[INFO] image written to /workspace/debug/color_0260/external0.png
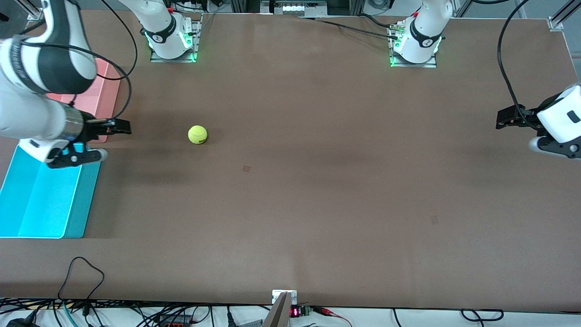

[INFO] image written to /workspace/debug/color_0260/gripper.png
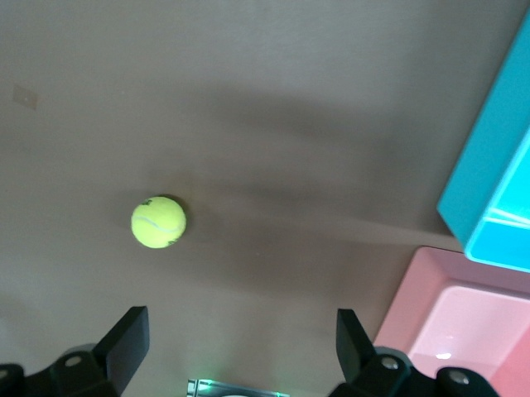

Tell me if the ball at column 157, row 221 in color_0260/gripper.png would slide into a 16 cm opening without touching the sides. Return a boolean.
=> true
